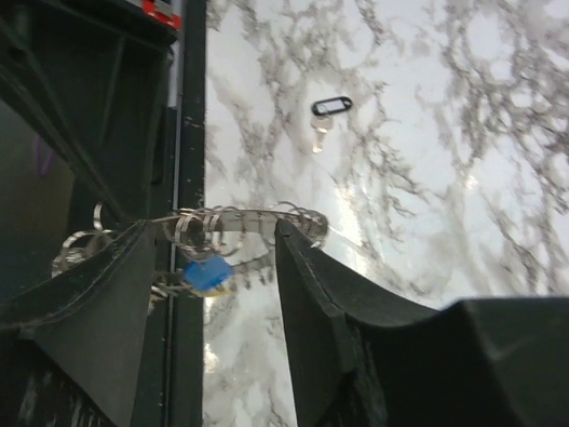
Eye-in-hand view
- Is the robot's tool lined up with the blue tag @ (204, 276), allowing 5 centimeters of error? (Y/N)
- N
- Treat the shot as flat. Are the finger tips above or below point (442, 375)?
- above
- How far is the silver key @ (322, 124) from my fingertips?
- 37.4 centimeters
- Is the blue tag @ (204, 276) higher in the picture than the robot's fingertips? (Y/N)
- N
